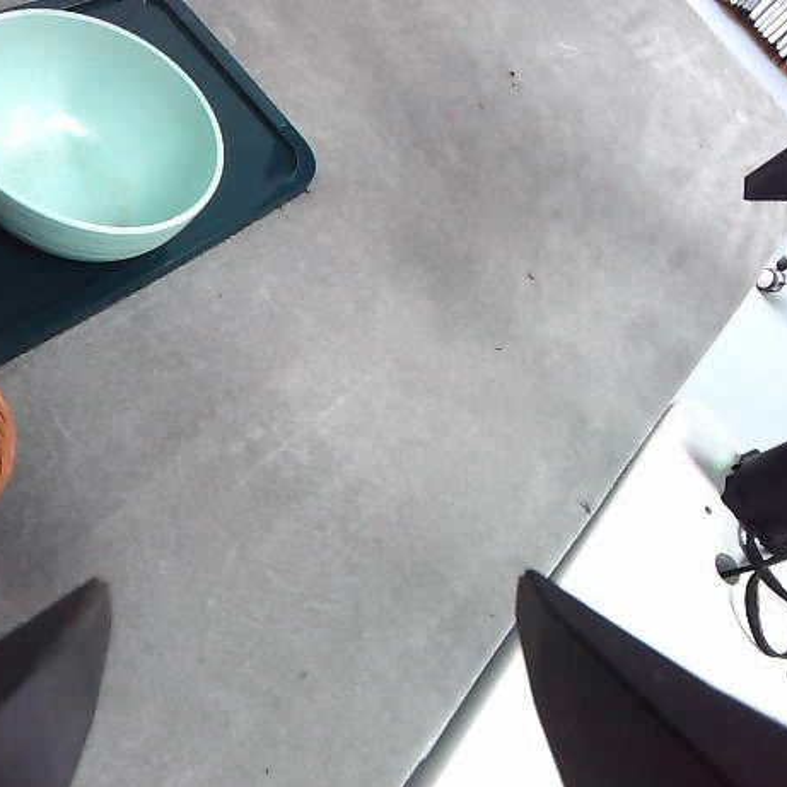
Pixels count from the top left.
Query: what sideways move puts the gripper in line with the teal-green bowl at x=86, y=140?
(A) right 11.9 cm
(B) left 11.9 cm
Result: B
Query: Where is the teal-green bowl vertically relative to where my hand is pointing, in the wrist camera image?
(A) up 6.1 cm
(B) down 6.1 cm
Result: A
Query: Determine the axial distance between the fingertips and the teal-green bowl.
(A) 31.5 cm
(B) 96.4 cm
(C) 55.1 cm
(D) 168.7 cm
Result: A
